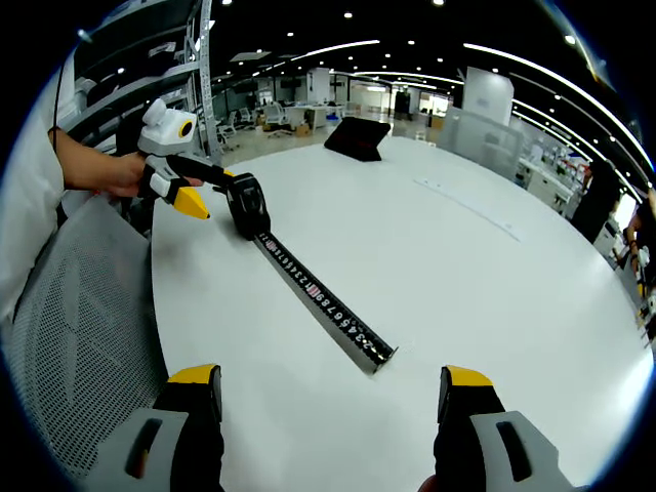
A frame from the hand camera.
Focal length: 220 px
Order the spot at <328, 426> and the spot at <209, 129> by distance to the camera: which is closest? the spot at <328, 426>
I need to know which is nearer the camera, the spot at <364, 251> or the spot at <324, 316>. the spot at <324, 316>
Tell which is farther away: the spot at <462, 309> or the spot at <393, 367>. the spot at <462, 309>
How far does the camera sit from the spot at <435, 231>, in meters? 0.318 metres
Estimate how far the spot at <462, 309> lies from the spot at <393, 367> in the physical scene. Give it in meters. 0.112 metres
